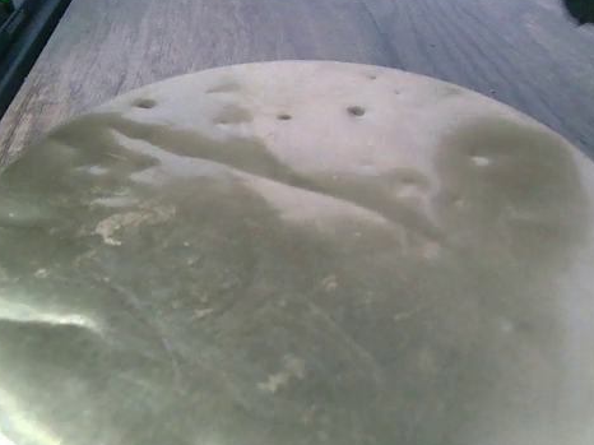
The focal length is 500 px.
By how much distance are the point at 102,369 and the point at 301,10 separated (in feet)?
0.977

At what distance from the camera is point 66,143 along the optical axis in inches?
2.83

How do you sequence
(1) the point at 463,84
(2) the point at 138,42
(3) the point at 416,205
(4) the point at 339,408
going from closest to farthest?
(4) the point at 339,408 < (3) the point at 416,205 < (1) the point at 463,84 < (2) the point at 138,42

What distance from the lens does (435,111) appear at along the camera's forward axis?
0.258 ft

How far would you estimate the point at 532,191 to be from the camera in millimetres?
64

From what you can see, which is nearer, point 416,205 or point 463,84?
point 416,205

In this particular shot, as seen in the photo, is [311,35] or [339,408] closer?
[339,408]

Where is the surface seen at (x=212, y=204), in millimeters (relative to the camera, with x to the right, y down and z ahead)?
(-11, -2, 63)

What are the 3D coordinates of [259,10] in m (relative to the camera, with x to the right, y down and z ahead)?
(-0.023, -0.130, 0.306)

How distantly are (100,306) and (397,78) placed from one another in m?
0.063

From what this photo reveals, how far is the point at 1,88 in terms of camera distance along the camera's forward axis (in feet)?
0.756

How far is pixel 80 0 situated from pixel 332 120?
12.49 inches

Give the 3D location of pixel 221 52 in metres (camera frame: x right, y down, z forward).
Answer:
(-0.040, -0.088, 0.259)

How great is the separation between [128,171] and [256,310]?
0.099 ft

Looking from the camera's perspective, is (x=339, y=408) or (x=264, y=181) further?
(x=264, y=181)

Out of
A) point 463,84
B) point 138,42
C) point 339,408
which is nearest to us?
point 339,408

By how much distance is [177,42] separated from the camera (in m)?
0.270

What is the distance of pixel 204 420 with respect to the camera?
0.041 metres

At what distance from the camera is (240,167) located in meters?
0.069

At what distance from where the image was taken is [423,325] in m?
0.049

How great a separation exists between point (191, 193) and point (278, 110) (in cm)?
2.3

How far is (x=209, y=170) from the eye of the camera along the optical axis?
0.225 feet
